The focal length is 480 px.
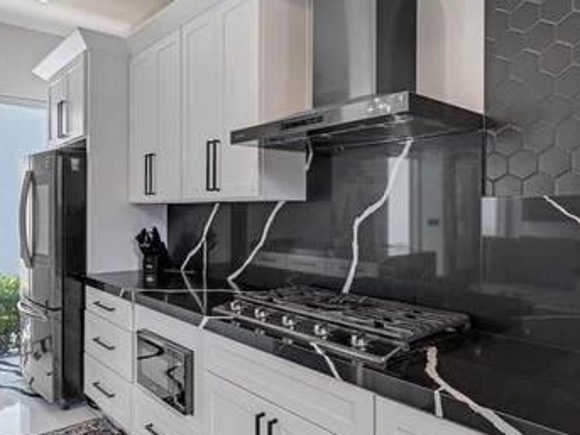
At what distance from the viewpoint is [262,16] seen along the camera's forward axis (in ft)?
6.84

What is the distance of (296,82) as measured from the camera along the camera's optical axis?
2214 millimetres

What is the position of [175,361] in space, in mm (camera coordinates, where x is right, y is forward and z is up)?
(-492, 2014, -610)

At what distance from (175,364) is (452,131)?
1.45 metres

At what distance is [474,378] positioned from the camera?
120 centimetres

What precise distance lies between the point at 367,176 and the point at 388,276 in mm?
433

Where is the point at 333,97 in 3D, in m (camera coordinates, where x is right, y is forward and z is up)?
(0.17, 1.87, 0.47)

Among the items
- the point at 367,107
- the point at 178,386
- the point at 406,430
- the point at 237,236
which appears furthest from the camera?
the point at 237,236

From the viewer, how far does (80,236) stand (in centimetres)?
295

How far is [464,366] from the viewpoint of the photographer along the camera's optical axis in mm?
1283

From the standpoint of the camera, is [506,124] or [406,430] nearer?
[406,430]

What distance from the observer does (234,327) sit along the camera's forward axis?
168cm

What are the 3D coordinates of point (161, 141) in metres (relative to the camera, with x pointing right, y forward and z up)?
(-0.76, 2.77, 0.45)

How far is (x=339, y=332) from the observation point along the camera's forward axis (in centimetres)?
152

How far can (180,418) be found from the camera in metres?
2.03

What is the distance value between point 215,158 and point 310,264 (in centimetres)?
71

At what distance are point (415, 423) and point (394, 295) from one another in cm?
83

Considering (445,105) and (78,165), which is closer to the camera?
(445,105)

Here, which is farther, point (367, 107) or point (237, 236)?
point (237, 236)

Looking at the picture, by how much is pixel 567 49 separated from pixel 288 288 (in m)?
1.48

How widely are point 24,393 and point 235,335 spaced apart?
7.95ft

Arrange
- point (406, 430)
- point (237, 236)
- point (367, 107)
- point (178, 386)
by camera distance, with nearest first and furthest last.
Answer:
point (406, 430), point (367, 107), point (178, 386), point (237, 236)

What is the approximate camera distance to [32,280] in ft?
10.5
